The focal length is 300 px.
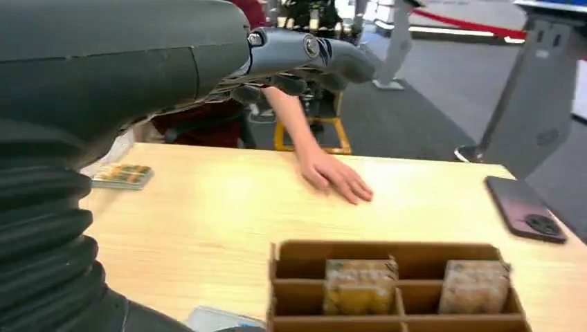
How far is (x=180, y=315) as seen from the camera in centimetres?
31.6

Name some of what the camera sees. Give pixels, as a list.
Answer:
- box (394,285)

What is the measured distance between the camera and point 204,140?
826 mm
